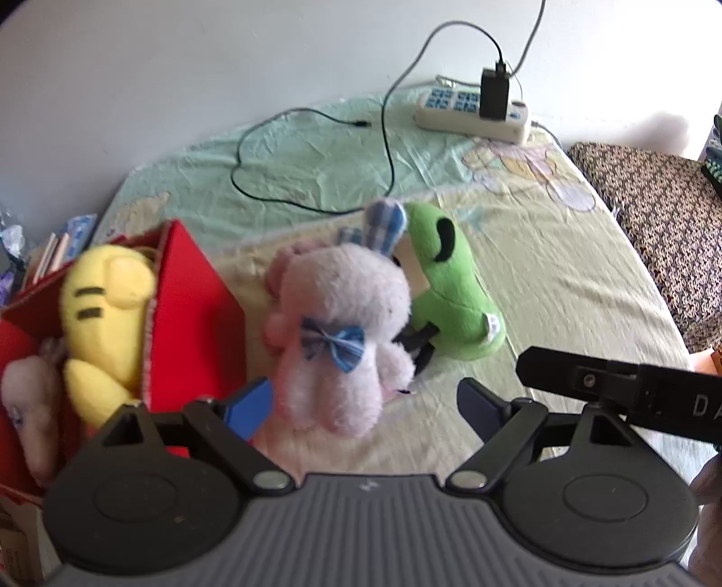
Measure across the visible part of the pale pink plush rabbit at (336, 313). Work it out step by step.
Physical size ~ 10.9 cm
Endpoints: (333, 246), (344, 434)
Size in pixels = sqrt((344 - 333)**2 + (434 - 246)**2) = 188 px
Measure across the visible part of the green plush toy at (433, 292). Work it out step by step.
Physical size ~ 9.6 cm
Endpoints: (407, 235), (464, 360)
Size in pixels = sqrt((464 - 407)**2 + (360 - 235)**2) = 137 px
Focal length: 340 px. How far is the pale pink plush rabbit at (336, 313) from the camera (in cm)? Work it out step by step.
Distance = focal length * physical size / size in pixels = 340 * 10.9 / 188 = 19.7 cm
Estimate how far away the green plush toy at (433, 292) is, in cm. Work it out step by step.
Distance = focal length * physical size / size in pixels = 340 * 9.6 / 137 = 23.8 cm
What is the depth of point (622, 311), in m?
0.258
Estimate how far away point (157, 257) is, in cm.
17.7
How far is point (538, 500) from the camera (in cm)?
5.0
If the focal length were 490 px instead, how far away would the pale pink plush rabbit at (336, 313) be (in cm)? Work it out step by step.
Distance = focal length * physical size / size in pixels = 490 * 10.9 / 188 = 28.4 cm
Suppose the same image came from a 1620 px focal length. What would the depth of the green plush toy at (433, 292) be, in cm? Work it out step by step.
Distance = focal length * physical size / size in pixels = 1620 * 9.6 / 137 = 113.5 cm
